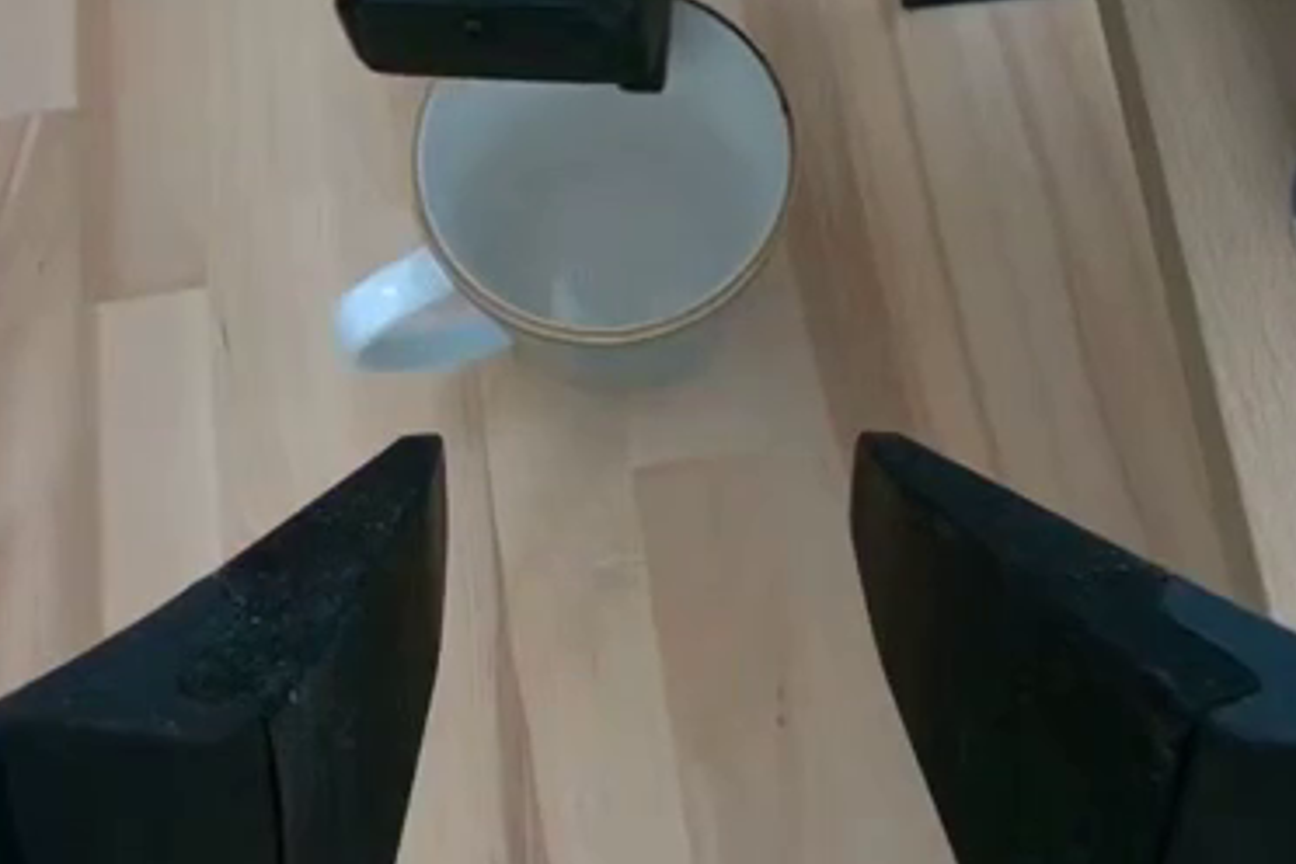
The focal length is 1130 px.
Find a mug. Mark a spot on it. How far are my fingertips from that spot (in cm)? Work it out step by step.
Where the fingertips would meet: pixel (657, 473), depth ≈ 10.9 cm
Mug: pixel (600, 203), depth ≈ 27.1 cm
Forward = object depth - fingertip depth = 27.1 - 10.9 = 16.2 cm
Right of the fingertips ≈ 0.2 cm
Down from the fingertips ≈ -3.7 cm
Distance = √(forward² + right² + down²) = √(16.2² + 0.2² + (-3.7)²) = 16.6 cm
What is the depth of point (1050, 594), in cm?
7.2
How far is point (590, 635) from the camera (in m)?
0.361
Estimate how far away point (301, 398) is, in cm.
38.8
